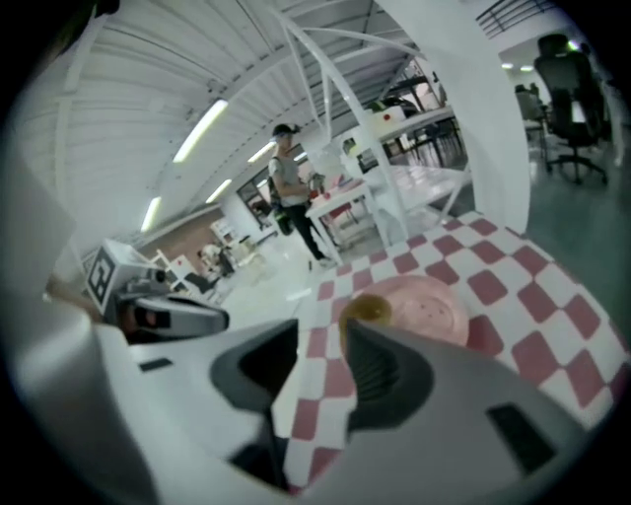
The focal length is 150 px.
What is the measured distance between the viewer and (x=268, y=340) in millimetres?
63

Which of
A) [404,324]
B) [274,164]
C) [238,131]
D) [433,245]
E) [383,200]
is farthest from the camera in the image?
[238,131]

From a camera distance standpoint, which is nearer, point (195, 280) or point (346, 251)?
point (346, 251)

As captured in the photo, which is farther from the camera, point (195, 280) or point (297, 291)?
point (195, 280)

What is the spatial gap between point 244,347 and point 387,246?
1469 millimetres

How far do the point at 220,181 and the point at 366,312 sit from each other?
16.885 ft

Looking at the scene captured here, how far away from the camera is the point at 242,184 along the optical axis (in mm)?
4743

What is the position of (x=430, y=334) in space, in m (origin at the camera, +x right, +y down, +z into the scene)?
(0.201, 0.159, 0.211)

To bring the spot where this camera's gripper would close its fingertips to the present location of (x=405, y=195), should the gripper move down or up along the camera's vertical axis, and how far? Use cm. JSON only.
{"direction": "up", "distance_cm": 39.3}

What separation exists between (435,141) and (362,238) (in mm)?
2712

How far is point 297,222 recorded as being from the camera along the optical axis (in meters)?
1.609

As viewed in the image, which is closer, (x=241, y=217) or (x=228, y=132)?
(x=228, y=132)

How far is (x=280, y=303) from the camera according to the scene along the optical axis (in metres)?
1.819

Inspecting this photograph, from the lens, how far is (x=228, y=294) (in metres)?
3.152

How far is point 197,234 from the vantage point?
15.016 feet

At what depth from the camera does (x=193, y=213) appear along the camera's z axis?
429.4 cm

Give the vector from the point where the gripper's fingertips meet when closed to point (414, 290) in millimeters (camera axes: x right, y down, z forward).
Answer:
(223, 45, 193)

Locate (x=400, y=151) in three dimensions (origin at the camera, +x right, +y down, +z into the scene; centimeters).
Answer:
(305.4, -366.6, 464.4)

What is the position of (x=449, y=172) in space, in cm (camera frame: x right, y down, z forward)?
(90.6, -53.3, 77.9)

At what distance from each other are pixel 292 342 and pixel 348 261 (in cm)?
166.2

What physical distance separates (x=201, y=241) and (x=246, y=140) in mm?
3872

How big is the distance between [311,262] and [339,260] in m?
0.846

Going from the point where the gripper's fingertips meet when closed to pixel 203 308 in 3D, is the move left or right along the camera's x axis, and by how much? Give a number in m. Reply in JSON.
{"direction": "left", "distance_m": 0.118}

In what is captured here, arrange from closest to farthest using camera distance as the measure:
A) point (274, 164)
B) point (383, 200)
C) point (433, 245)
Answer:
1. point (433, 245)
2. point (383, 200)
3. point (274, 164)

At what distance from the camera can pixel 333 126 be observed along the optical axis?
1.386 meters

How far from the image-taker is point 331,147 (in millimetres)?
4350

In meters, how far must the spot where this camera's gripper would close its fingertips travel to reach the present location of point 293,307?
1.678
